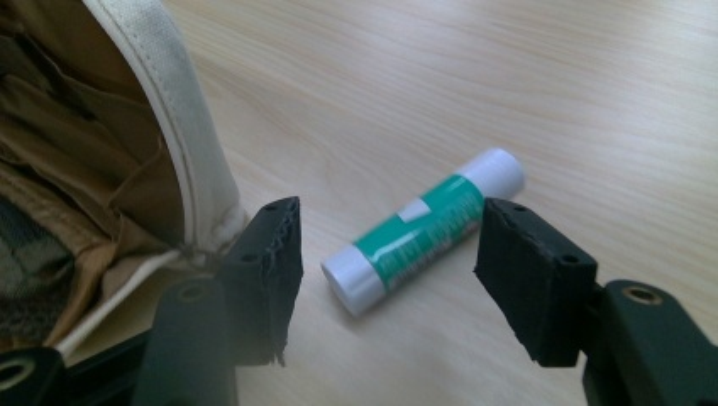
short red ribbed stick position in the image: No short red ribbed stick in this image.
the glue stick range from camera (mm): 148
